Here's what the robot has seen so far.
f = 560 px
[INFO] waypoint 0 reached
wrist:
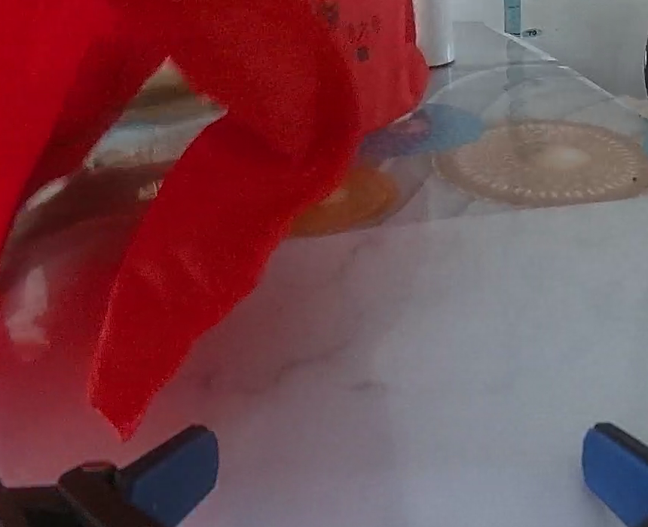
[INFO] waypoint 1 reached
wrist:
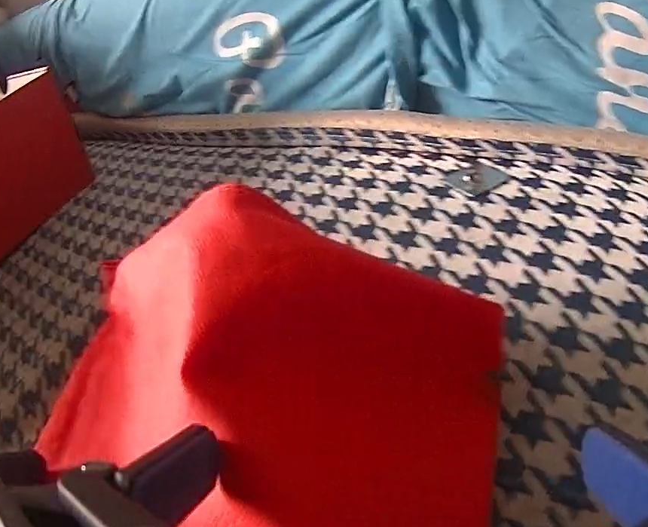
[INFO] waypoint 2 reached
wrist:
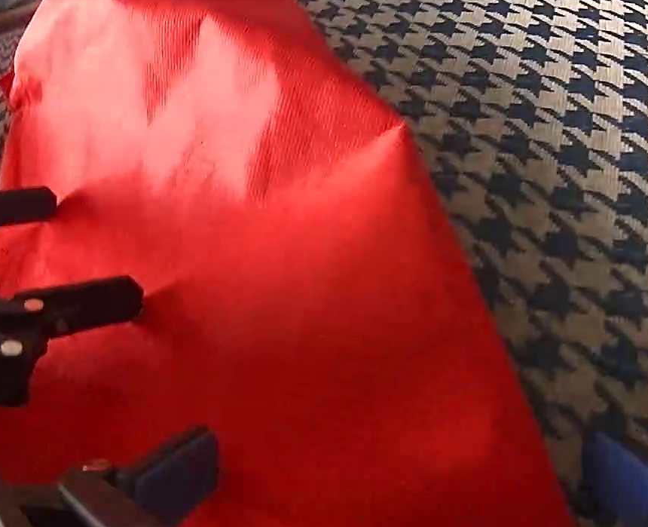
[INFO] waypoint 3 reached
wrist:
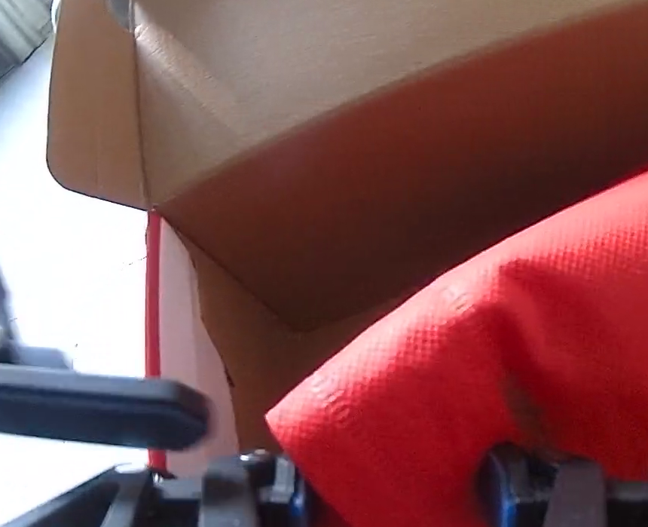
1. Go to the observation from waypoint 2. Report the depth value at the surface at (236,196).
8.6 inches
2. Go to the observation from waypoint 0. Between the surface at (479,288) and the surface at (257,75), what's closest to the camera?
the surface at (257,75)
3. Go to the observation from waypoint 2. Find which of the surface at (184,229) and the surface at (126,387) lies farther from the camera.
the surface at (184,229)
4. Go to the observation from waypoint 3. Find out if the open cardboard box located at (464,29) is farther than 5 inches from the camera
yep
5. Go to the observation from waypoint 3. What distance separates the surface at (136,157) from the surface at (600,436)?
6.8 inches
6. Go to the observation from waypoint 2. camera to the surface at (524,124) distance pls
8.6 inches
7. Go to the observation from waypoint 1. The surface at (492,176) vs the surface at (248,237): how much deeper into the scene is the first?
5.2 inches
